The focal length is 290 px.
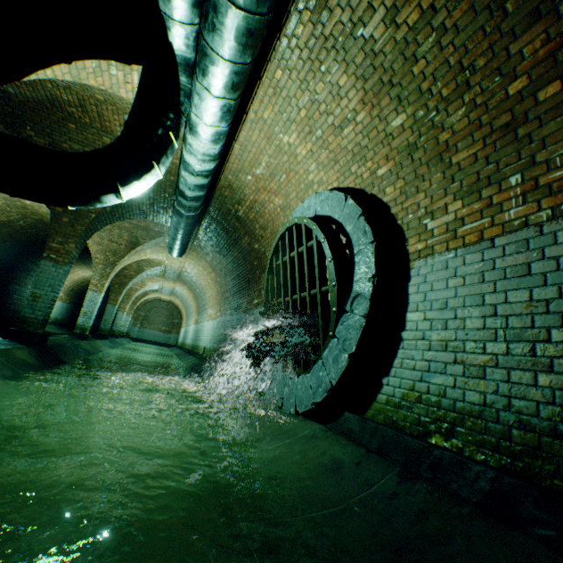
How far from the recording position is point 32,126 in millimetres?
5763

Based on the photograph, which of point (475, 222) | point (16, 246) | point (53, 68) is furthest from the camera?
point (16, 246)

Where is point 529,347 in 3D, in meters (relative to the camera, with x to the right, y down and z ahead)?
(1.64, 0.44, 1.88)

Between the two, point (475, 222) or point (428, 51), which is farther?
point (428, 51)

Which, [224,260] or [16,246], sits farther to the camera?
[16,246]

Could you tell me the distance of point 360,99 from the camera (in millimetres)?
3466

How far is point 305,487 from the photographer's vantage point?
2.29 meters

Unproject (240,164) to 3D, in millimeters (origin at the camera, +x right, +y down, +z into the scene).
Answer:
(-855, -2419, 5878)

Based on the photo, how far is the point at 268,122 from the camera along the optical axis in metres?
4.65

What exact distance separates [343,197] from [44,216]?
12380 mm

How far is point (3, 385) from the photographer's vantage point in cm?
355

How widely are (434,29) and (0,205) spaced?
45.3 ft

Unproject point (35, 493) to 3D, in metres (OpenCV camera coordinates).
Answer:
(-1.61, 1.39, 1.87)

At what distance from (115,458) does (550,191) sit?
13.5ft

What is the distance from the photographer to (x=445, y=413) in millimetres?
2272

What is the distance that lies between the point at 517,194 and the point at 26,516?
3.89m

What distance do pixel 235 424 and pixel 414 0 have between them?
5.06 m

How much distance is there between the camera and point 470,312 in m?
2.30

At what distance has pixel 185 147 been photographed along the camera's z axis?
446 cm

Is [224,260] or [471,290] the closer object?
[471,290]

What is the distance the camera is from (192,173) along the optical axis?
4.89 m

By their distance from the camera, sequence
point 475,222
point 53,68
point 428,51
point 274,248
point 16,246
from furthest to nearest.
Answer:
point 16,246, point 274,248, point 53,68, point 428,51, point 475,222

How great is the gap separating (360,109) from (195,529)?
437 cm
